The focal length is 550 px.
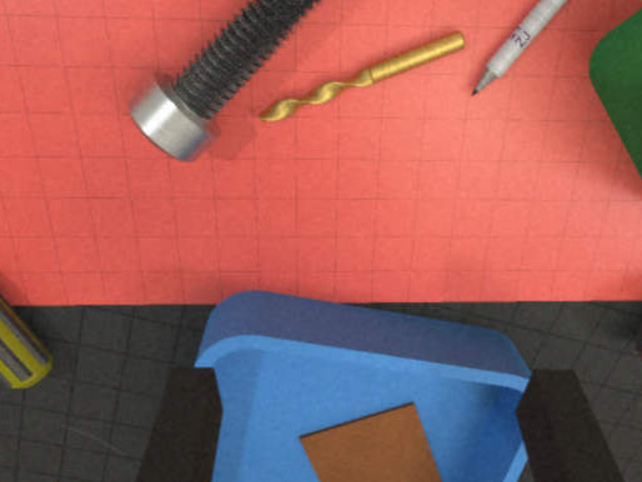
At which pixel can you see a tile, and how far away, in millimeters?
(372, 460), 288 millimeters

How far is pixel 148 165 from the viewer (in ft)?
0.75

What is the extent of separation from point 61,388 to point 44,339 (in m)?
0.03

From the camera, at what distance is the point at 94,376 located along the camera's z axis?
0.882 feet

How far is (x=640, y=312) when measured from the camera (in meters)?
0.27

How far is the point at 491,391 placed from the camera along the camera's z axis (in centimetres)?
27.6

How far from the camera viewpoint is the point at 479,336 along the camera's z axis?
25.4cm

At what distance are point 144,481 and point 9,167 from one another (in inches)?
7.11

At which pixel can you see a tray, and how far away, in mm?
(317, 395), 273 mm

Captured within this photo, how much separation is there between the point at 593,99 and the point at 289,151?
12.6 centimetres

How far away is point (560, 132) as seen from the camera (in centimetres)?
22.7

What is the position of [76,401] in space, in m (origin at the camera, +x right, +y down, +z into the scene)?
(-0.121, 0.080, 0.274)

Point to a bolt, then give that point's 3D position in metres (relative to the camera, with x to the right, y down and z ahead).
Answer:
(230, 60), at (-0.031, -0.061, 0.191)

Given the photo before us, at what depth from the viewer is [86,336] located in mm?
260

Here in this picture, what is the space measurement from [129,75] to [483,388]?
0.22 meters

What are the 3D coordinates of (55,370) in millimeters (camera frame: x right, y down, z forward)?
(-127, 62, 267)

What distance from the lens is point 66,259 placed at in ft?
0.80
